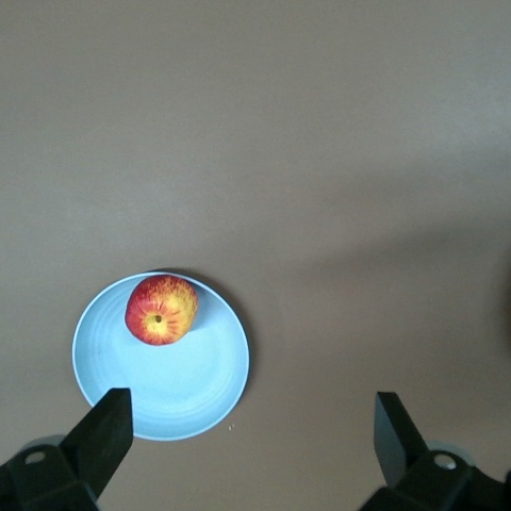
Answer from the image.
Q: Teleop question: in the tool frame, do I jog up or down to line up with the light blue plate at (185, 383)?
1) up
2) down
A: 2) down
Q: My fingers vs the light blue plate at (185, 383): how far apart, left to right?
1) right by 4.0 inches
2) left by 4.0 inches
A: 2) left by 4.0 inches
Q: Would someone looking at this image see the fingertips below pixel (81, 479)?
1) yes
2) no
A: 2) no
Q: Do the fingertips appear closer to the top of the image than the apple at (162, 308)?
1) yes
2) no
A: 2) no
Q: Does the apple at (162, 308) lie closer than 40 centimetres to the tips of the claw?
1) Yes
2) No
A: 1) Yes
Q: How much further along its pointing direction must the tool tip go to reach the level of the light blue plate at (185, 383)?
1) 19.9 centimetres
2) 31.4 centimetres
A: 2) 31.4 centimetres
